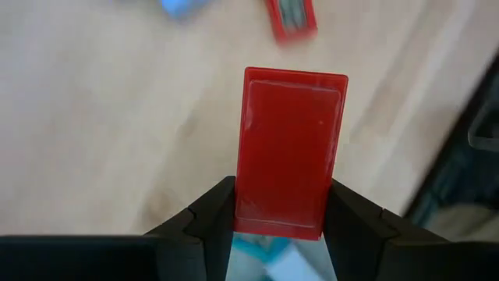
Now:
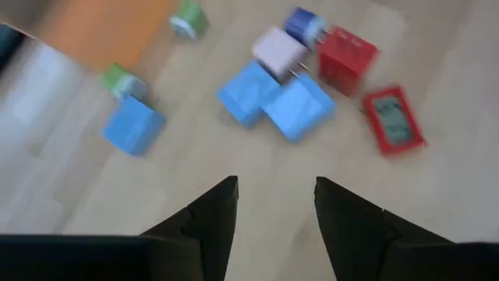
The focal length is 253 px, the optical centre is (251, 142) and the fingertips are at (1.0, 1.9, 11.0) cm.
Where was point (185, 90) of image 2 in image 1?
out of view
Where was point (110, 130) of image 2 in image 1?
out of view
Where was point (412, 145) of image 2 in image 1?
[305, 31]
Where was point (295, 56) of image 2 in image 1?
out of view
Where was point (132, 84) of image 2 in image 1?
out of view
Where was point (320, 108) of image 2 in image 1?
out of view
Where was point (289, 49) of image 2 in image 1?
out of view
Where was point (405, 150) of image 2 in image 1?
[299, 37]
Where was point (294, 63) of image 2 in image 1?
out of view
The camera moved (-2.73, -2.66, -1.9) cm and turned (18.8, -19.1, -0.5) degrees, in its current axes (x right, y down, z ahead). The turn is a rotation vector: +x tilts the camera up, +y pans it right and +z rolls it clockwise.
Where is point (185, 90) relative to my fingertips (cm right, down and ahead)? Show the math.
Same point in image 1: out of view, so can't triangulate
Estimated depth ≈ 30.5 cm
Right of the camera ≈ -8.1 cm
Down from the camera ≈ -6.4 cm
Offset = (right, down, depth) − fingertips = (-8.1, -6.4, 30.5) − (1.0, 1.9, 11.0) = (-9.1, -8.3, 19.5) cm
Between the fingers? no
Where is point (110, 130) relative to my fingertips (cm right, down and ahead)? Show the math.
Same point in image 1: out of view, so can't triangulate
Estimated depth ≈ 28.2 cm
Right of the camera ≈ -15.9 cm
Down from the camera ≈ -1.4 cm
Offset = (right, down, depth) − fingertips = (-15.9, -1.4, 28.2) − (1.0, 1.9, 11.0) = (-16.9, -3.3, 17.2) cm
Between the fingers? no
